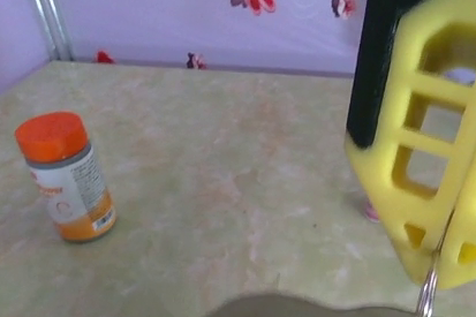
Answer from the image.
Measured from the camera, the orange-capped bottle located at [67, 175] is 37.0cm away.
